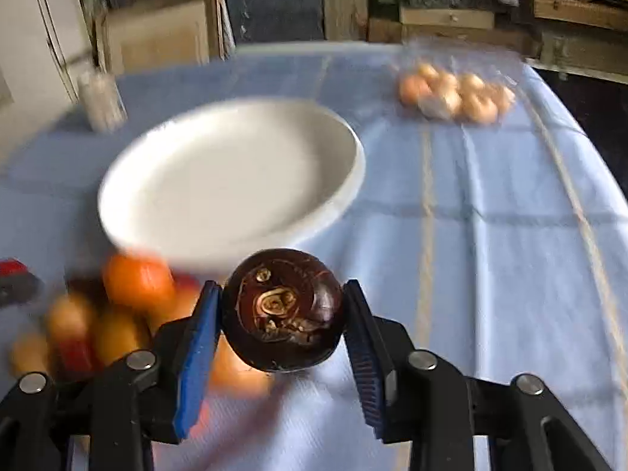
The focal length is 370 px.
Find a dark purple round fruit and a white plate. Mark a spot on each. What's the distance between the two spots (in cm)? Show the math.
Dark purple round fruit: at (283, 312), depth: about 10.3 cm
White plate: at (226, 178), depth: about 37.5 cm
Gap in the image plane: about 7.8 cm
Depth gap = 37.5 - 10.3 = 27.2 cm
Distance = sqrt(gap in the image plane^2 + depth gap^2) = sqrt(7.8^2 + 27.2^2) = 28.3 cm
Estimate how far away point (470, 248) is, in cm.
26.1
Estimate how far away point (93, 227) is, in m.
0.356
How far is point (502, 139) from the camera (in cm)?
36.3
